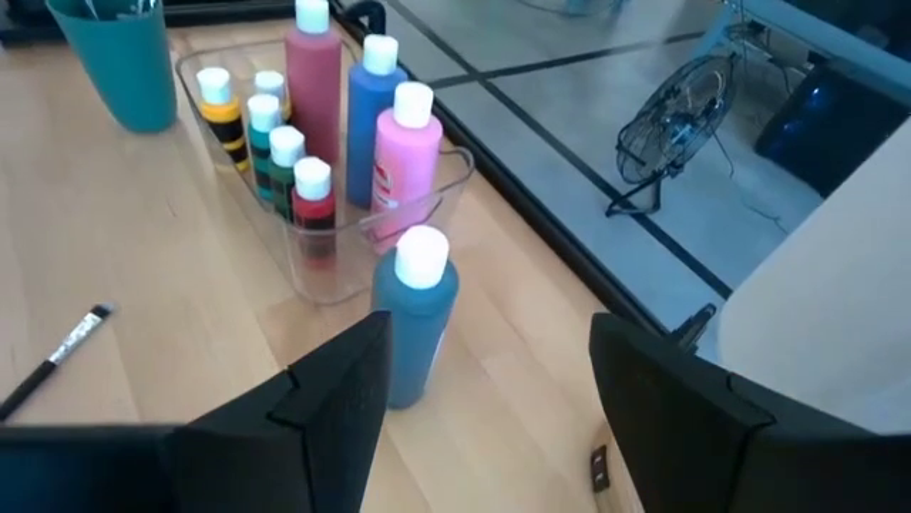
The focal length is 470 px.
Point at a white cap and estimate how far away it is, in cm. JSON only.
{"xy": [422, 247], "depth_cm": 24.1}
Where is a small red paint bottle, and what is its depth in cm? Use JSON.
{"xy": [315, 194], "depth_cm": 35.7}
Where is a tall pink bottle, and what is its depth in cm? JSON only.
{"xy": [409, 128], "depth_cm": 33.8}
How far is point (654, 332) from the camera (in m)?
0.421
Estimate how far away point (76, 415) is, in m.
0.306
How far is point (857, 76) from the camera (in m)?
2.069
